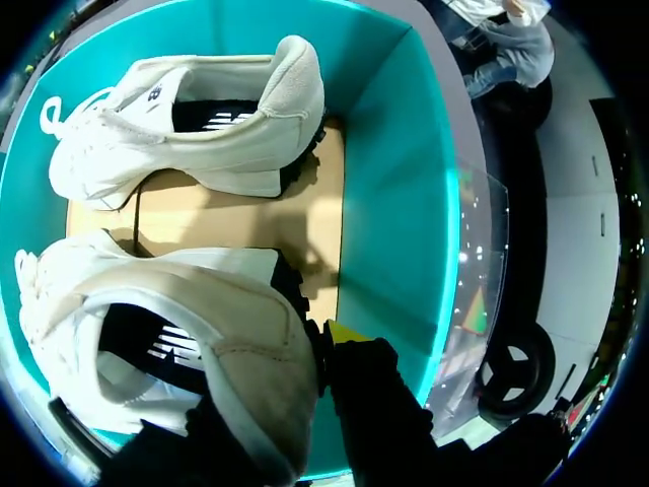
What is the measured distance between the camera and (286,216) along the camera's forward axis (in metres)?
0.196

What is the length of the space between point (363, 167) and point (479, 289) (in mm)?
291

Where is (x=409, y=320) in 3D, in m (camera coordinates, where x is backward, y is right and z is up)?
(-0.101, 0.049, -0.041)

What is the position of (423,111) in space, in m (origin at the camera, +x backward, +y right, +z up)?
(-0.090, 0.058, 0.071)

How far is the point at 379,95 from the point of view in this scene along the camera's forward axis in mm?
133

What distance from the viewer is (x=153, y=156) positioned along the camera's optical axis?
95mm

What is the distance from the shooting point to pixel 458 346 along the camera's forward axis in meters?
0.270

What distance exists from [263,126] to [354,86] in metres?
0.117

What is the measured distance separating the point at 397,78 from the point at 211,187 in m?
0.174

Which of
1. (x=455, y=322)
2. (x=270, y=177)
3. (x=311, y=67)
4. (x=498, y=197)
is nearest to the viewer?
(x=311, y=67)

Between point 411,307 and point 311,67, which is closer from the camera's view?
point 311,67

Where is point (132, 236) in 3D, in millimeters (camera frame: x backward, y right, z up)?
(-157, -187, 6)

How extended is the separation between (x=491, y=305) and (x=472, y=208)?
193 mm

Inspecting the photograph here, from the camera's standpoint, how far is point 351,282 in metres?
0.179

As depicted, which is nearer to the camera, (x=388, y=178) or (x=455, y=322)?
(x=388, y=178)

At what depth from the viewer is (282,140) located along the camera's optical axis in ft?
0.378

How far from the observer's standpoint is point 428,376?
8.1cm

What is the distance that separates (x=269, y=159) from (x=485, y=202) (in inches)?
13.67

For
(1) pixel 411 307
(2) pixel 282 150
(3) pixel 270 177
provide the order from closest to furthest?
(1) pixel 411 307
(2) pixel 282 150
(3) pixel 270 177

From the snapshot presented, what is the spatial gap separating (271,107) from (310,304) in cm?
17.1

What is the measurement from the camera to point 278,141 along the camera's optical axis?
0.376 ft

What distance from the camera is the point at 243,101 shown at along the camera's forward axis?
14.0 cm

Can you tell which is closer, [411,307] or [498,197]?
[411,307]
